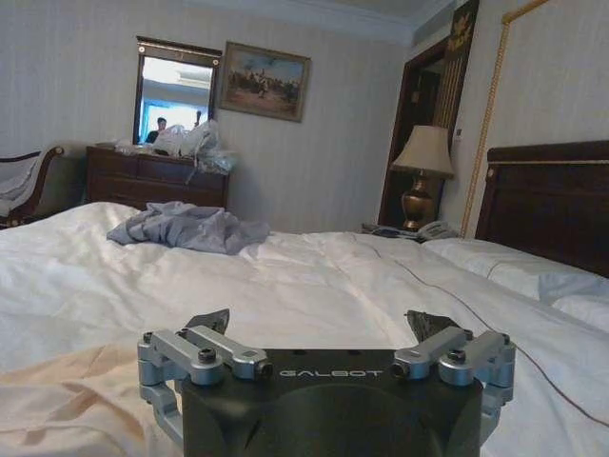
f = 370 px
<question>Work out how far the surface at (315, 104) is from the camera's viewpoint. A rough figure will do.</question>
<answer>About 3.7 m.</answer>
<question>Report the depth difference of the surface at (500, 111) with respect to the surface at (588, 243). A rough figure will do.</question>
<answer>About 0.7 m.</answer>
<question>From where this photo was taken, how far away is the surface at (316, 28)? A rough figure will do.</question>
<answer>About 3.6 m.</answer>
